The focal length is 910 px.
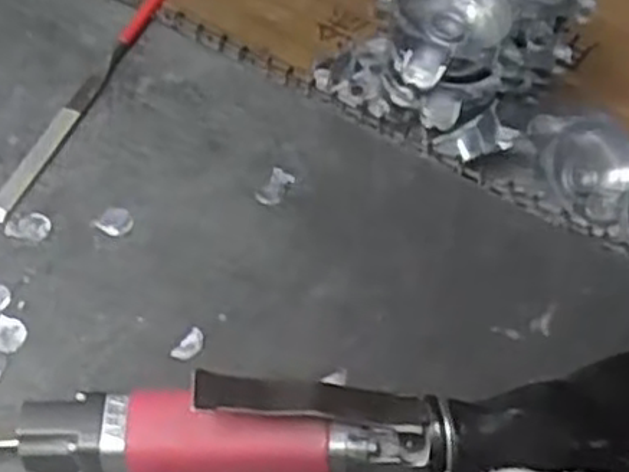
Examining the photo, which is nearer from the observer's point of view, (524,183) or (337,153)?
(337,153)

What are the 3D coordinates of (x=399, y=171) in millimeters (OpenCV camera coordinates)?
(40, -30, 428)

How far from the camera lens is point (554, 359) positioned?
373mm

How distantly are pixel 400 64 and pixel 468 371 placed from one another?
25.82 inches

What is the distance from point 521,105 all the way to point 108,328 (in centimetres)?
92.9

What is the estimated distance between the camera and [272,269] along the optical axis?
1.297ft

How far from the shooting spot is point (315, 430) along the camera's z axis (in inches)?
12.54

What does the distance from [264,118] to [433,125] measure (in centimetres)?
58.7

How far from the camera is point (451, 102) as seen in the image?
997mm

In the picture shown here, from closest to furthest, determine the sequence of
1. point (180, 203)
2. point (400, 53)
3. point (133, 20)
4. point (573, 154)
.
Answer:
1. point (180, 203)
2. point (133, 20)
3. point (400, 53)
4. point (573, 154)

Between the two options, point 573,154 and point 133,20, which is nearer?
point 133,20

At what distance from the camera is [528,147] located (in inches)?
43.49

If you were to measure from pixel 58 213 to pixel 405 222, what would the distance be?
0.511 feet

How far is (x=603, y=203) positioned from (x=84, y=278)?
0.785 metres

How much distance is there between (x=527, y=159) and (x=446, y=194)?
0.726 metres

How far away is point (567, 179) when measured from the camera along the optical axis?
3.526 ft

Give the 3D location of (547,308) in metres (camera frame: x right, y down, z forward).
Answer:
(0.098, 0.031, 0.387)

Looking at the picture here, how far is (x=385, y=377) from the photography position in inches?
14.54

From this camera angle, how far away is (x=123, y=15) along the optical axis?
0.474 metres

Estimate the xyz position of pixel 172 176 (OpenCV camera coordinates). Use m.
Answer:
(-0.066, -0.028, 0.420)

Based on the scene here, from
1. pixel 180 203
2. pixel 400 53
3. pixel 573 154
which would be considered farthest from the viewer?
pixel 573 154

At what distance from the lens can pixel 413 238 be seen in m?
0.408

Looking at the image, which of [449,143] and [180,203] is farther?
[449,143]
